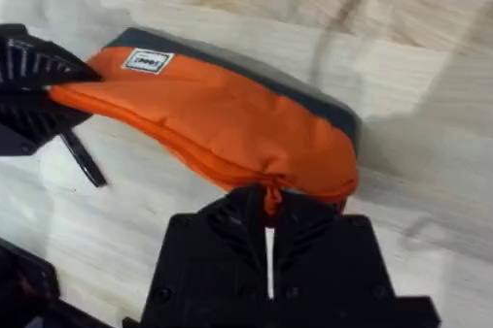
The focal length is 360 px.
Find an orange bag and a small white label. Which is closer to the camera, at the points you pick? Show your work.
Orange bag: at (246, 129), depth ≈ 21.9 cm
Small white label: at (147, 61), depth ≈ 25.5 cm
Compare the depths: 21.9 < 25.5
Closer: orange bag
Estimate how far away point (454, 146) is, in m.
0.24
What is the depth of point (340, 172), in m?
0.22
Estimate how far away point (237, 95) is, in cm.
23.3
